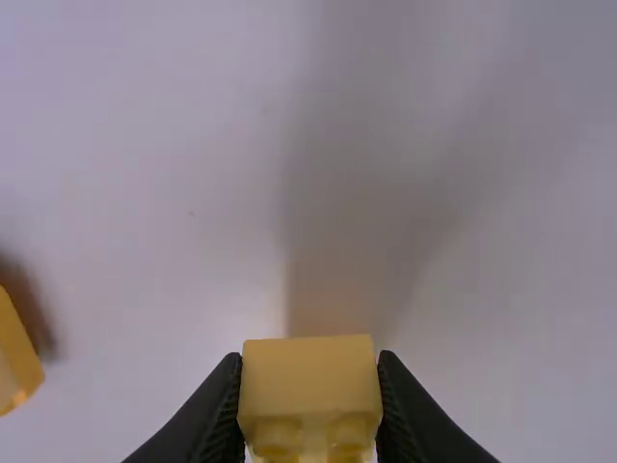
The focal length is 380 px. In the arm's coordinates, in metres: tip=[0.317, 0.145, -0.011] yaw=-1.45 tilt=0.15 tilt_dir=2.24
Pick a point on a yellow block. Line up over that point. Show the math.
Yellow block: pixel (309, 385)
Going straight down, the gripper lands at: (312, 374)
Gap right in the picture ≈ 0.000 m
Gap up in the picture ≈ 0.006 m (as if seen from straight overhead; perspective puts the point's pixel below the landing spot)
Picture right, in the arm's axes = (cos(yaw), sin(yaw)) = (cos(-1.45), sin(-1.45)) = (0.121, -0.993)
Picture up, in the arm's axes = (-sin(yaw), cos(yaw)) = (0.993, 0.121)
Move = gap right · picture right + gap up · picture up = 0.000 · (0.121, -0.993) + 0.006 · (0.993, 0.121) = (0.006, 0.001) m
Goal = tip + move = (0.317, 0.145) + (0.006, 0.001) = (0.323, 0.146) m
Distance to move = √(0.006² + 0.001²) = 0.006 m
Lined up before the move (within 0.02 m)? 0.006 < 0.02, so yes
